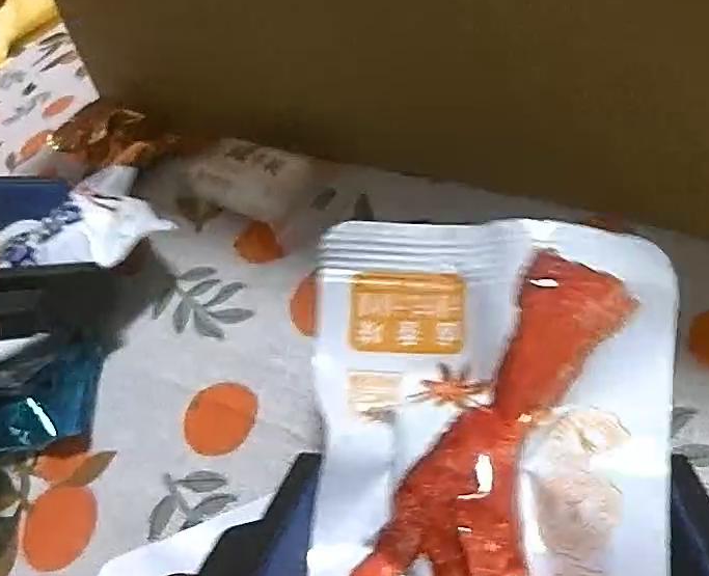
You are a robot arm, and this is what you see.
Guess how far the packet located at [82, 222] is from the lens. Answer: 178 mm.
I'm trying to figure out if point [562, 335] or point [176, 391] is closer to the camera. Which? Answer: Point [562, 335].
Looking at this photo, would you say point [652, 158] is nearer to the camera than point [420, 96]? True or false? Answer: True.
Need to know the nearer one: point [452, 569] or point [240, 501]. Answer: Point [452, 569].
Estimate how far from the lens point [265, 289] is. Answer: 180 mm.
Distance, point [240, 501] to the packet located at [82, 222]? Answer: 95 mm.
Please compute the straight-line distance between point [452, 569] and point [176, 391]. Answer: 98 mm.
